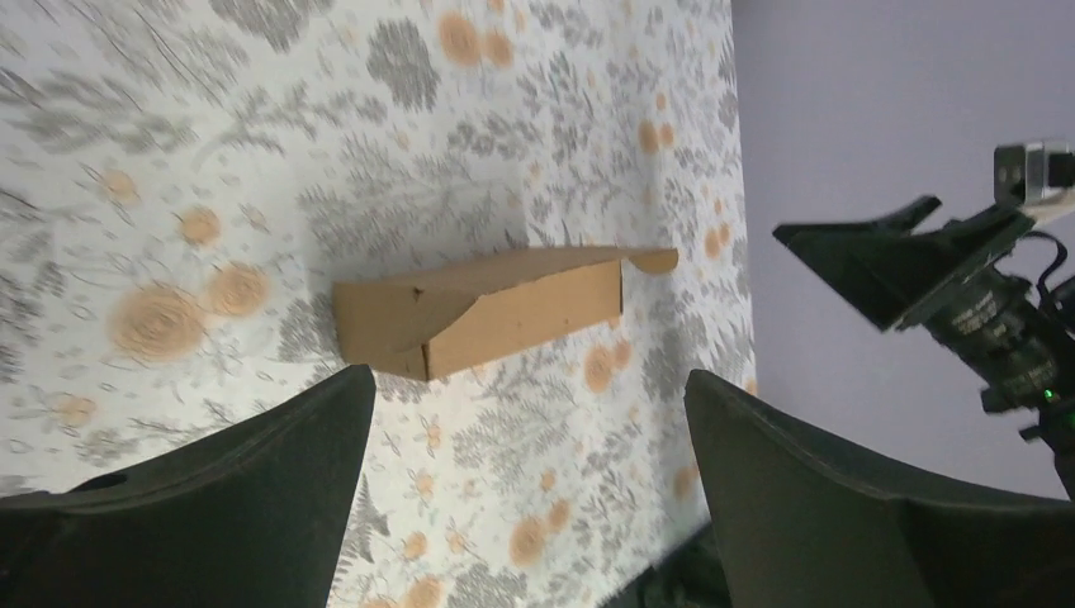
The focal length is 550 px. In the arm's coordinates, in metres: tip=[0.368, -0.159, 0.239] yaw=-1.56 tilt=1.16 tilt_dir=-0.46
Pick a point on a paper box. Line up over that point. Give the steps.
Paper box: at (435, 322)
Where the gripper would land: (245, 366)
Offset right in the picture ≈ 0.047 m
Offset up in the picture ≈ 0.022 m
Picture right, in the arm's axes = (cos(yaw), sin(yaw)) = (cos(-1.56), sin(-1.56)) = (0.011, -1.000)
Picture up, in the arm's axes = (-sin(yaw), cos(yaw)) = (1.000, 0.011)
Move = offset right × picture right + offset up × picture up = 0.047 × (0.011, -1.000) + 0.022 × (1.000, 0.011) = (0.023, -0.047) m
Target = tip + move = (0.368, -0.159) + (0.023, -0.047) = (0.391, -0.206) m
Length of the move = √(0.023² + (-0.047)²) = 0.052 m
Already lined up (within 0.02 m)? 0.052 ≥ 0.02, so no
